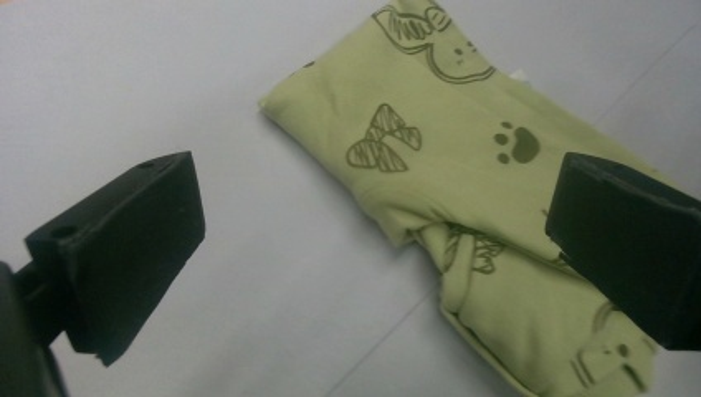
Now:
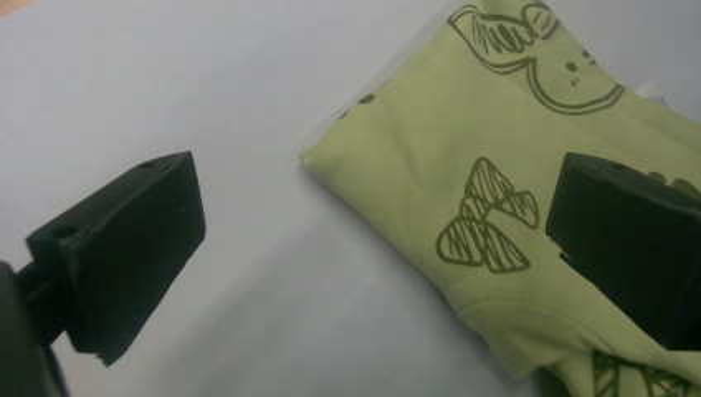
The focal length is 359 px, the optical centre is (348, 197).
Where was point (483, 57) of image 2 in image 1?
[396, 41]
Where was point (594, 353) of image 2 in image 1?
[446, 224]
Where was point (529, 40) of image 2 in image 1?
[429, 31]
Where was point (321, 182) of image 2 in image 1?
[274, 123]
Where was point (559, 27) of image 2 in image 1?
[451, 24]
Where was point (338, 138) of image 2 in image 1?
[285, 88]
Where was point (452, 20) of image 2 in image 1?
[374, 15]
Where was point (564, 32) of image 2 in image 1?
[454, 28]
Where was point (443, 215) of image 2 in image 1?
[353, 137]
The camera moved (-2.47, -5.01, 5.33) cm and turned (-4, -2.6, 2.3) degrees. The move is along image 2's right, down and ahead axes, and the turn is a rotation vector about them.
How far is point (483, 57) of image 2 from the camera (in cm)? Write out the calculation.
Same point in image 1: (396, 41)
Lens distortion: small
Without the rotation = (396, 41) rotated by (4, 2.6, -2.3) degrees = (408, 7)
Parallax in x = 408 - 483 = -75 px
Pixels from centre = 408 - 348 = 60 px
Depth = (focal length × move right - pixels from centre × move ahead) / parallax = (359 × (-2.47) - 60 × 5.33) / (-75) = (-886.73 - 319.8) / (-75) = -1206.53 / (-75) = 16.1 cm
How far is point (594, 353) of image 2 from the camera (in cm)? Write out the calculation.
Same point in image 1: (446, 224)
Lens distortion: small
Without the rotation = (446, 224) rotated by (4, 2.6, -2.3) degrees = (464, 195)
Parallax in y = 195 - 353 = -158 px
Pixels from centre = 195 - 197 = -2 px
Depth = (focal length × move down - pixels from centre × move ahead) / parallax = (359 × (-5.01) - (-2) × 5.33) / (-158) = (-1798.59 - (-10.66)) / (-158) = -1787.93 / (-158) = 11.3 cm
